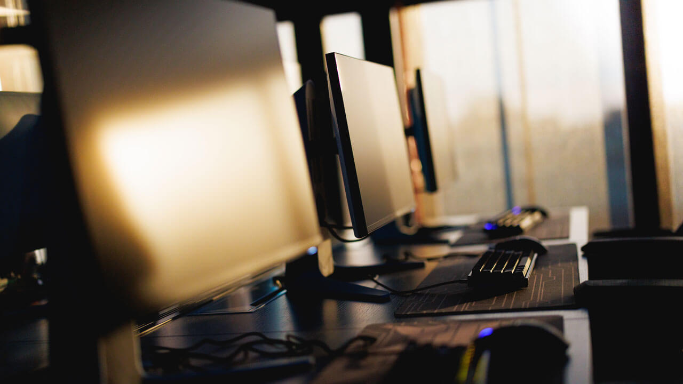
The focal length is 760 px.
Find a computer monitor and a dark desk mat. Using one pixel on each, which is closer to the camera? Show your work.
Computer monitor: at (370, 141), depth ≈ 145.6 cm
Dark desk mat: at (470, 300), depth ≈ 128.0 cm
Depths: 128.0 < 145.6
Answer: dark desk mat
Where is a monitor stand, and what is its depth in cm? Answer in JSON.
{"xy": [337, 280], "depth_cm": 142.4}
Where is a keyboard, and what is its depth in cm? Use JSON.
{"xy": [502, 270], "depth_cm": 135.5}
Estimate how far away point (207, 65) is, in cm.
112.6
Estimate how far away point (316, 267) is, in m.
1.456
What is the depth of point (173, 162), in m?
1.020
